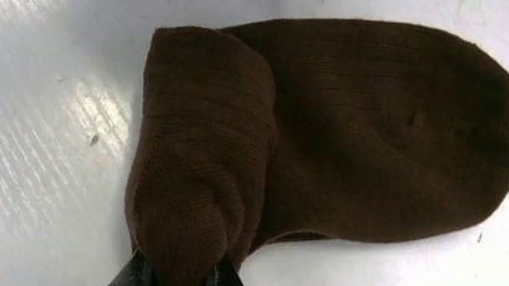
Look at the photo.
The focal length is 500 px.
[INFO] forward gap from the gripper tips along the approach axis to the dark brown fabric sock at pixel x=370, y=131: 4.7 cm
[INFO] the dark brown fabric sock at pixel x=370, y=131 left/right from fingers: right 6.4 cm
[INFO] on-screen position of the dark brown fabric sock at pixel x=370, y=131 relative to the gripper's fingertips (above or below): above
